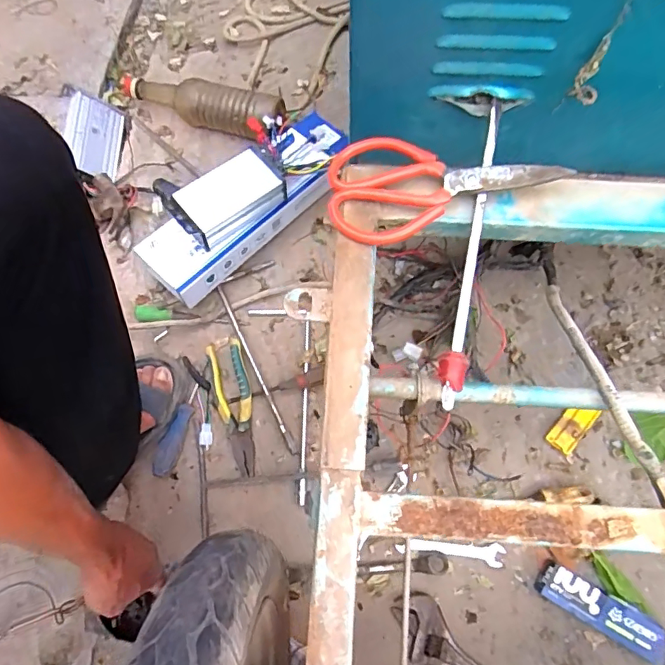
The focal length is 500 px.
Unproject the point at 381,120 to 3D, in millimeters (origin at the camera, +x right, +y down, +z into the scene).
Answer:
(48, -206, 489)

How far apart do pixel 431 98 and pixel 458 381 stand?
9.92 inches

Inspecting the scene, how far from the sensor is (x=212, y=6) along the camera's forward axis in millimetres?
1036

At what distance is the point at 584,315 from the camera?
776 mm

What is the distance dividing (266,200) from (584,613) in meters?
0.685

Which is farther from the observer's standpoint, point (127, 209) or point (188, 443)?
point (127, 209)

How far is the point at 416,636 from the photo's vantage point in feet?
2.026

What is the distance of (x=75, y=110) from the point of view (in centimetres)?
88.5

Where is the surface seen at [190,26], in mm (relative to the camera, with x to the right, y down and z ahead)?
(-284, -613, 1010)

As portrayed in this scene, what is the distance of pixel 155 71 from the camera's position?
3.194 ft

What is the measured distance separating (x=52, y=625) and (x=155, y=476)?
0.207 metres

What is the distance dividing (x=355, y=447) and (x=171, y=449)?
0.413 m

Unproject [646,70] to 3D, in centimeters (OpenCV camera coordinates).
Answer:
(25.6, -21.4, 41.2)

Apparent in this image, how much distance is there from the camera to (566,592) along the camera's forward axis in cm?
61.8

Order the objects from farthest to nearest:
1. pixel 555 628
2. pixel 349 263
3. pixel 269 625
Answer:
pixel 555 628 → pixel 269 625 → pixel 349 263

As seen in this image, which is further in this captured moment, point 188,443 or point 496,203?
point 188,443

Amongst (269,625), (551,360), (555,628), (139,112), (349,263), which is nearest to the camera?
(349,263)

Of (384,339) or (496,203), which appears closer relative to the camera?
(496,203)

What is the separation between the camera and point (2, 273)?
0.308 metres

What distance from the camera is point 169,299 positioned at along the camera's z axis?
0.807 metres

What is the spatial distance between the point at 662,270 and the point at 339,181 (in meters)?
0.623

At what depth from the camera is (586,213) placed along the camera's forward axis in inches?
17.26

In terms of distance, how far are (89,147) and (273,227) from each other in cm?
39.1
